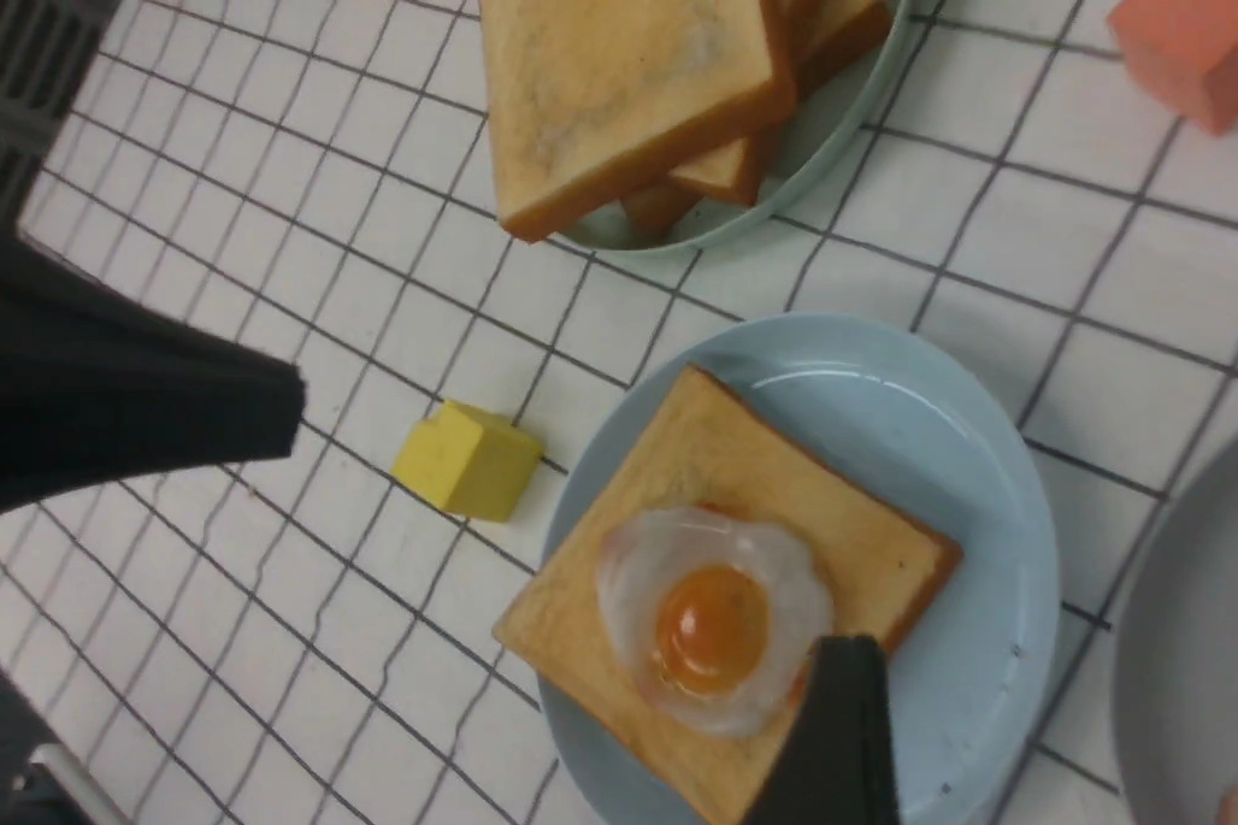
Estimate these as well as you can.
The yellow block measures 47 mm across.
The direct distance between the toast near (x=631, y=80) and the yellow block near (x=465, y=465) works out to 150 mm.
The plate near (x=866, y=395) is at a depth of 359 mm.
